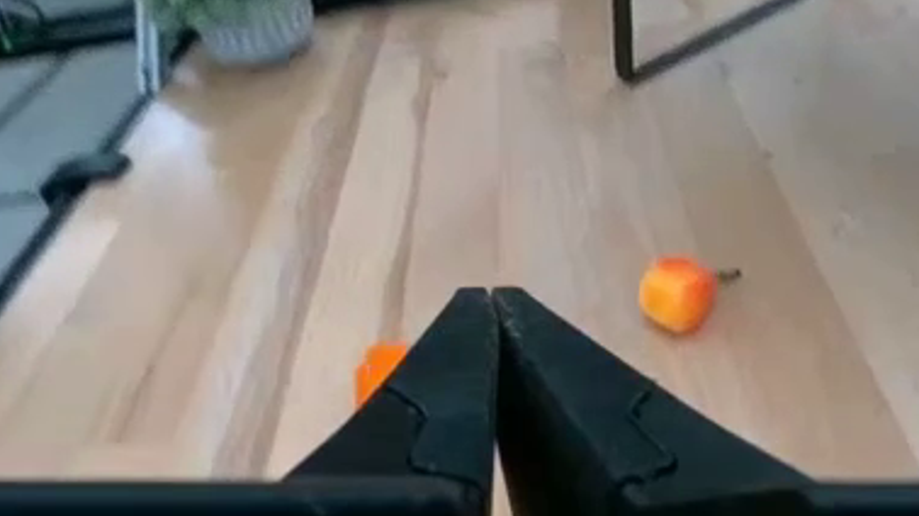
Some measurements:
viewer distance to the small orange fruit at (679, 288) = 32 centimetres
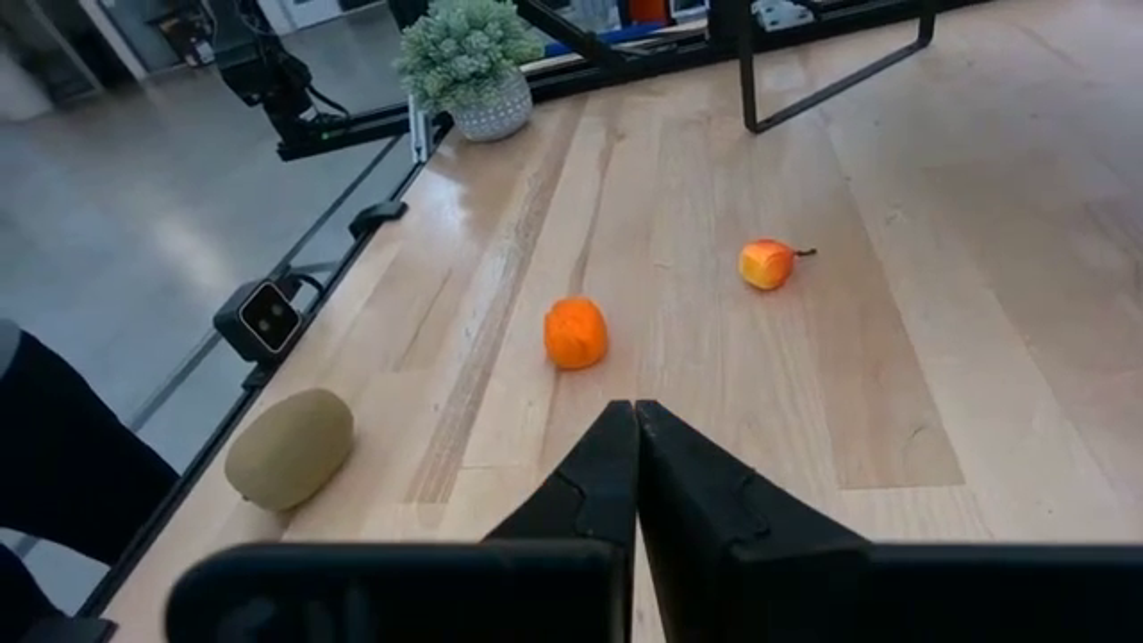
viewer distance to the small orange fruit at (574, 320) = 33 centimetres
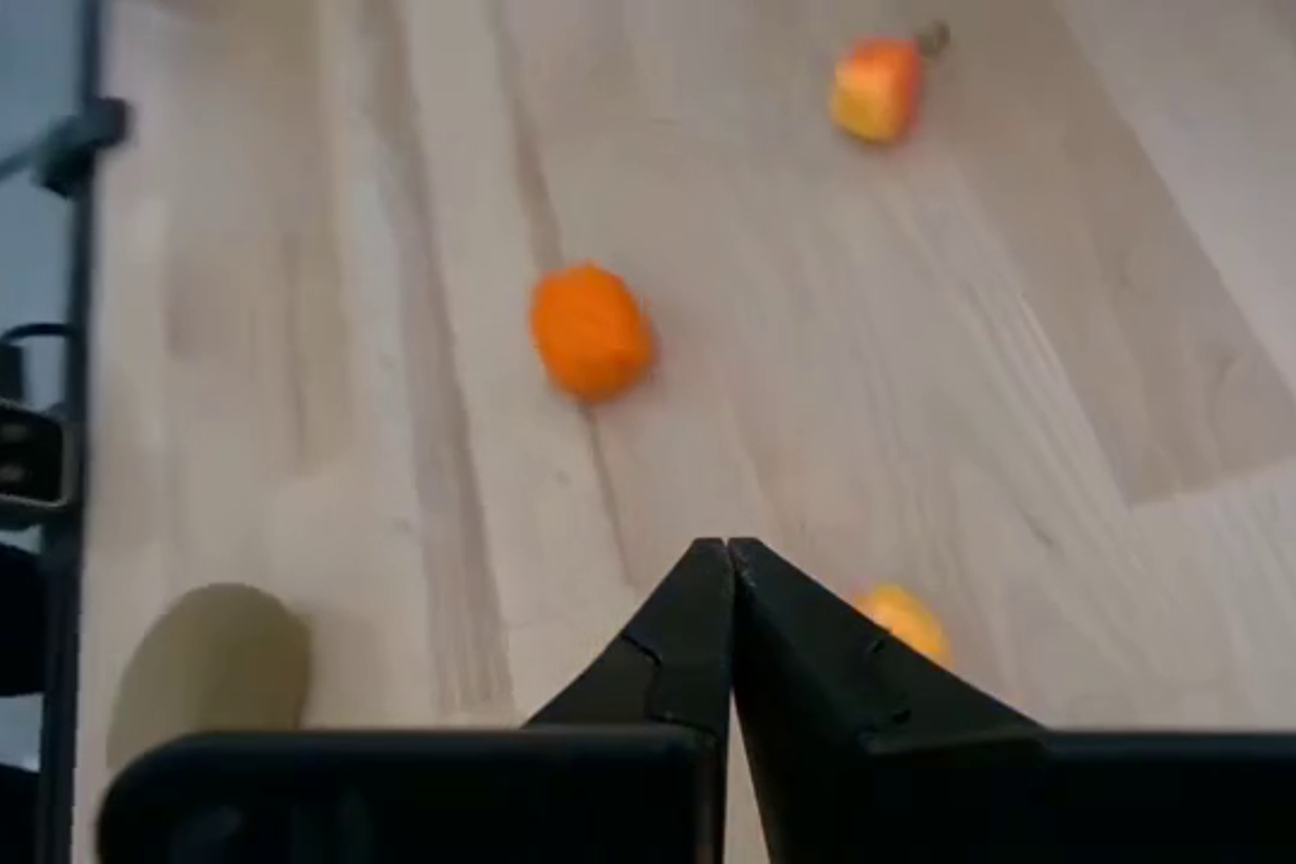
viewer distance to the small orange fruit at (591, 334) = 24 centimetres
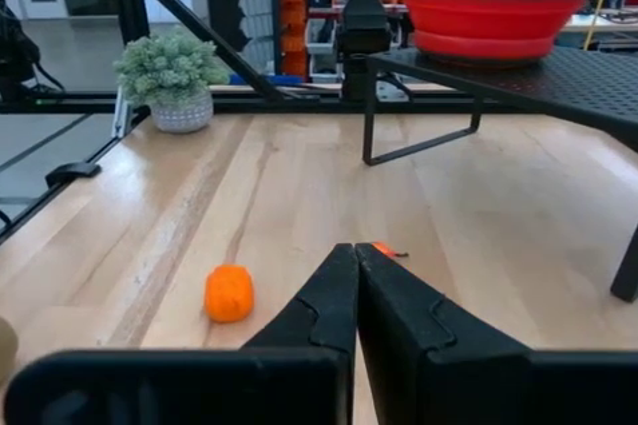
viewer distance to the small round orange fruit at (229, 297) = 31 centimetres
